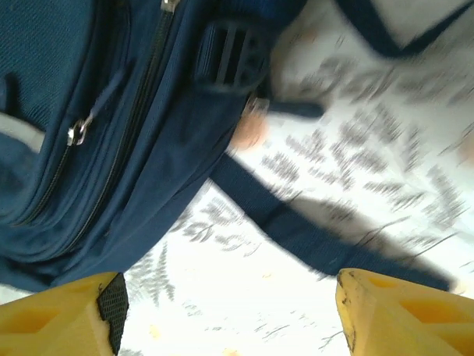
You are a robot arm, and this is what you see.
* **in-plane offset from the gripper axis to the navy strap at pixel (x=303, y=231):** 4.3 cm right / 3.4 cm down.
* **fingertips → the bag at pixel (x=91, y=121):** 10.4 cm.
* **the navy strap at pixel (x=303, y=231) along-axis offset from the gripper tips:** 7.2 cm.
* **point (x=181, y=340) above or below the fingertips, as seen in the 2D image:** Below.
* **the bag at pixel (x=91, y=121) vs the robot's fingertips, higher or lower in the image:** Higher.
